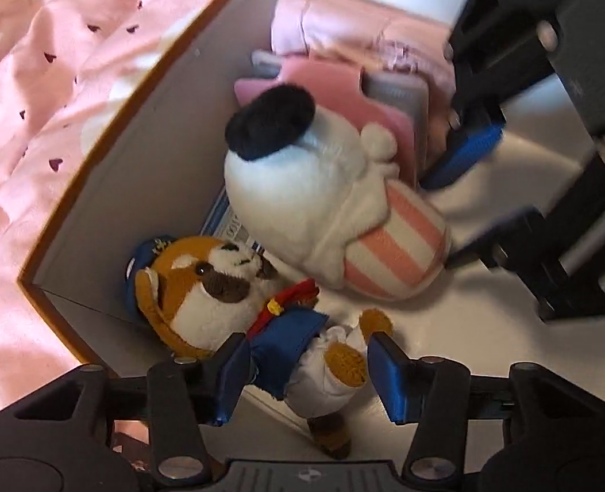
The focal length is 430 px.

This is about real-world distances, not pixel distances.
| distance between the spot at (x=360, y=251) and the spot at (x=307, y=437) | 0.082 m |
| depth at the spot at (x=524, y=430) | 0.066 m |
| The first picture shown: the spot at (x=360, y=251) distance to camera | 0.159 m |
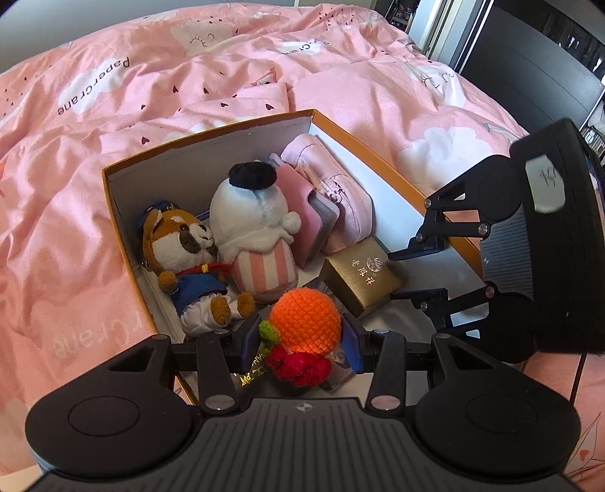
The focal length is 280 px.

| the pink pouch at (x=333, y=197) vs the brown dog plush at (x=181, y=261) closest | the brown dog plush |
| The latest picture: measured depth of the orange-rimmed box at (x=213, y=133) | 0.202 m |
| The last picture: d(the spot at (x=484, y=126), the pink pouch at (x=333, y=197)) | 0.243 m |
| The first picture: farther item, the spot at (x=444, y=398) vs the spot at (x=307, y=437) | the spot at (x=307, y=437) |
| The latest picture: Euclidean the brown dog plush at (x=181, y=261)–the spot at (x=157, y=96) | 0.311 m |
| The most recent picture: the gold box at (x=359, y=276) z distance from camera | 0.237 m |
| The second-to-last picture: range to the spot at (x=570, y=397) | 0.072 m |
